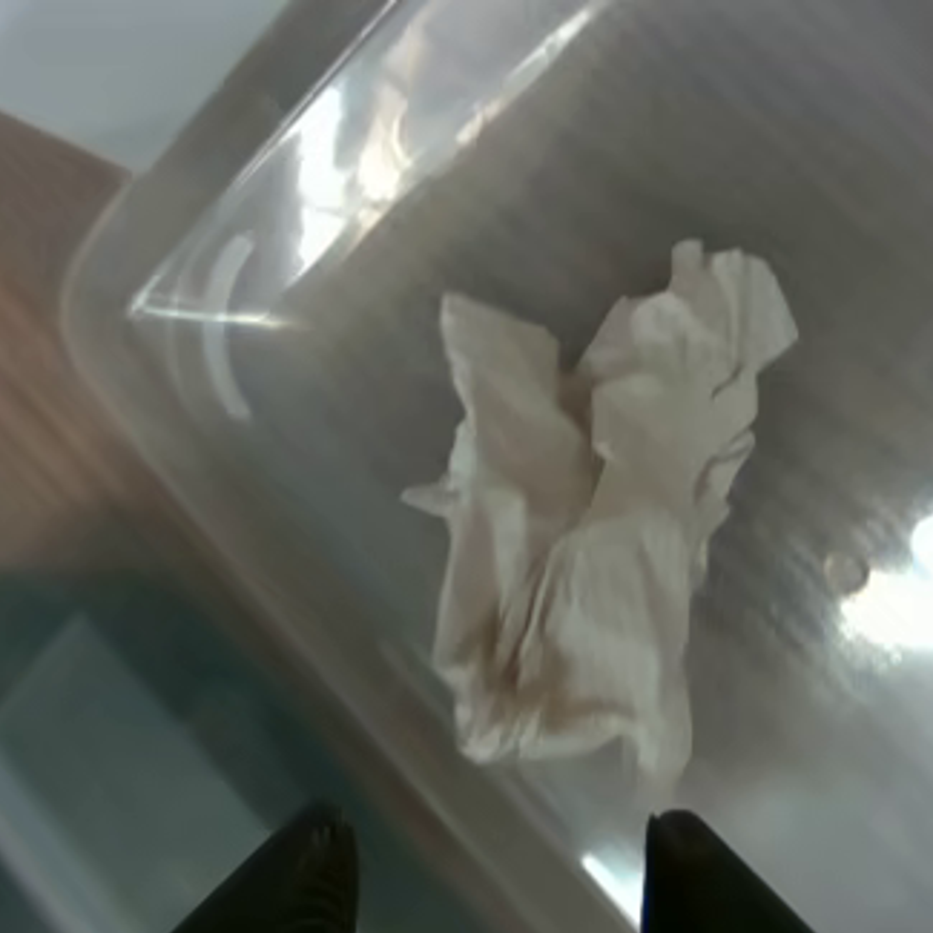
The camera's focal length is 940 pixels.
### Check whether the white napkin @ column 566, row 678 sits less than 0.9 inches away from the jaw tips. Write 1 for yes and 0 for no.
0

